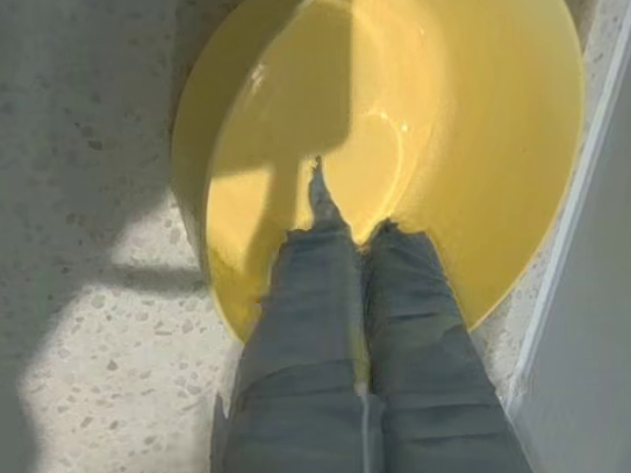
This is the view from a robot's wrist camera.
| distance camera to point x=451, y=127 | 246 mm. |
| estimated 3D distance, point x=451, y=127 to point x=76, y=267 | 125 mm. |
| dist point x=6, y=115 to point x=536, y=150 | 152 mm. |
